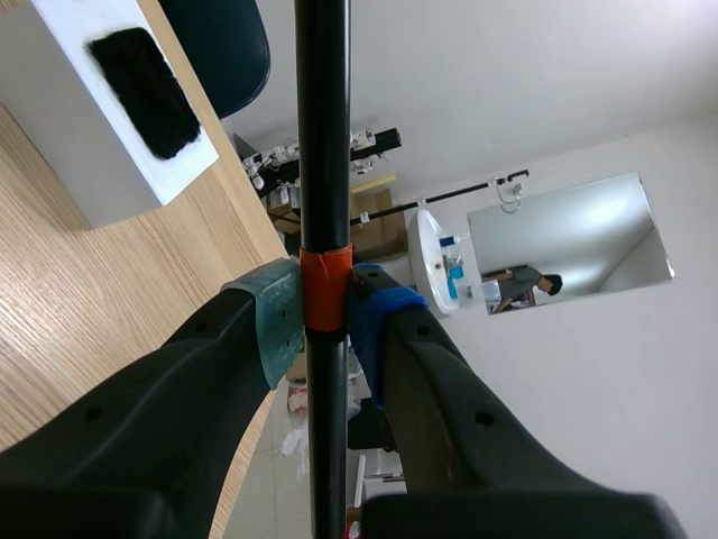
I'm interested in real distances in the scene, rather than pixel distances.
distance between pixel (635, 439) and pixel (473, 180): 1.64 metres
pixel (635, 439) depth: 2.21 metres
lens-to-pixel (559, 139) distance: 2.38 metres
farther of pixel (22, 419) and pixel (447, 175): Pixel (447, 175)
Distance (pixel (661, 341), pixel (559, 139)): 1.19 metres
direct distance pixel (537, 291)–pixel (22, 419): 2.51 metres
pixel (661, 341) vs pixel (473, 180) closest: Pixel (661, 341)
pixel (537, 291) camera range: 2.49 metres
